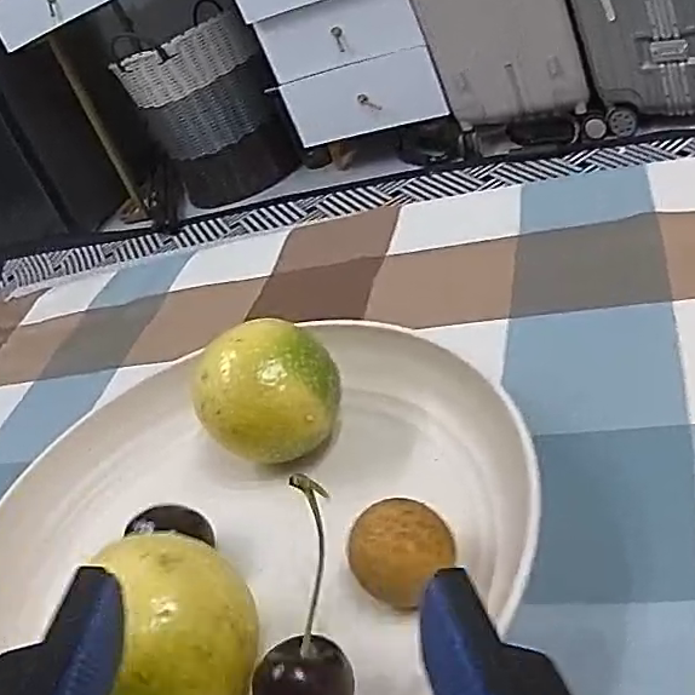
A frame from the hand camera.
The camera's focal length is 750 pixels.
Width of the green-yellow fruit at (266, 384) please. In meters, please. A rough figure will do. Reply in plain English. It measures about 0.05 meters.
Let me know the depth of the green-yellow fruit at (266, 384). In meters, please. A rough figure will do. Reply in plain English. The green-yellow fruit at (266, 384) sits about 0.23 meters away.
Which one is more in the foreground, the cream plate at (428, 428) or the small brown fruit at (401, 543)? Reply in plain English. It looks like the small brown fruit is nearer.
